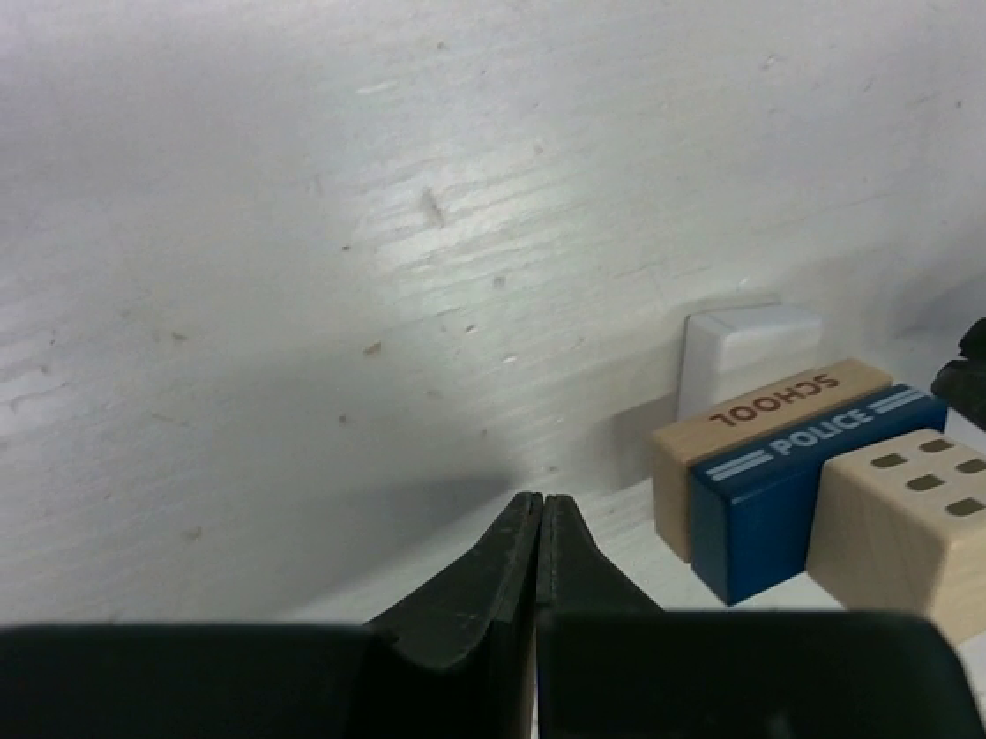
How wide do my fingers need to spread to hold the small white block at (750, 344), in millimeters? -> about 19 millimeters
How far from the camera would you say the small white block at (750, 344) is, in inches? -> about 5.9 inches
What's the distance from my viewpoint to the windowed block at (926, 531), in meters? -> about 0.116 meters
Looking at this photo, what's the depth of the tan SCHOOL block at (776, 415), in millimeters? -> about 147 millimeters
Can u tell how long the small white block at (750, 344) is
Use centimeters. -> about 3.4 centimeters
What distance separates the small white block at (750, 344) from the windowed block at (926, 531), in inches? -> about 2.1 inches
